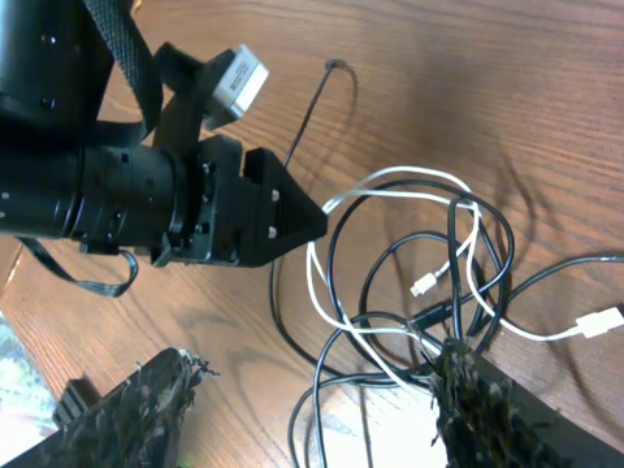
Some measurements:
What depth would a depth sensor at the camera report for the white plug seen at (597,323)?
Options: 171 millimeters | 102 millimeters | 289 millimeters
289 millimeters

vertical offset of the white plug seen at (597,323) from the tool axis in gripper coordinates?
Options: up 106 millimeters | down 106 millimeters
down 106 millimeters

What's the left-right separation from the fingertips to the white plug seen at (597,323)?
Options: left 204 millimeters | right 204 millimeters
right 204 millimeters

